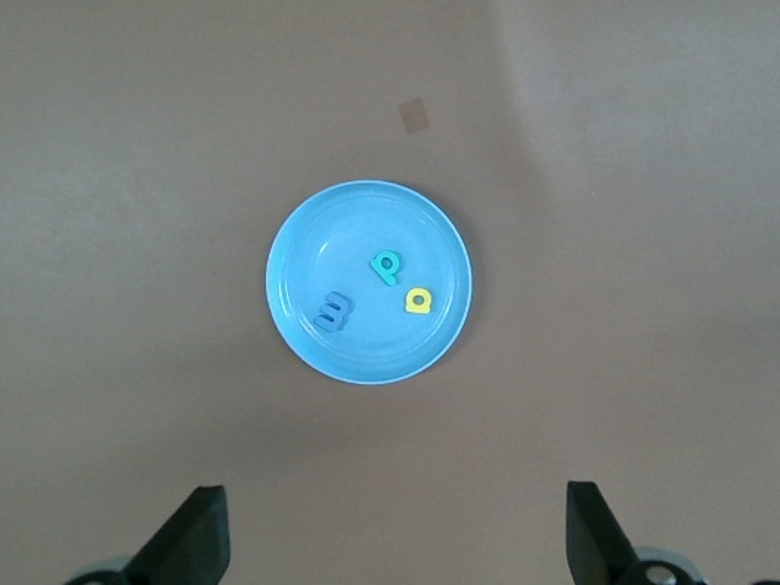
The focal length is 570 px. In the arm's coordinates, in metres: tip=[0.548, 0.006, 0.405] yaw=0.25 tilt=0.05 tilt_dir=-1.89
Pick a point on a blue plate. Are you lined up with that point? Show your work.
Blue plate: at (367, 263)
Spot straight below the gripper: (437, 287)
Offset right in the image ≈ -0.069 m
Offset up in the image ≈ 0.024 m
Image right, in the arm's axes = (cos(yaw), sin(yaw)) = (cos(0.25), sin(0.25)) = (0.969, 0.247)
Image up, in the arm's axes = (-sin(yaw), cos(yaw)) = (-0.247, 0.969)
Move = offset right × image right + offset up × image up = -0.069 × (0.969, 0.247) + 0.024 × (-0.247, 0.969) = (-0.073, 0.006) m
Goal = tip + move = (0.548, 0.006) + (-0.073, 0.006) = (0.475, 0.012) m
Distance to move = √((-0.073)² + 0.006²) = 0.073 m
Lined up (within 0.02 m)? 0.073 ≥ 0.02, so no
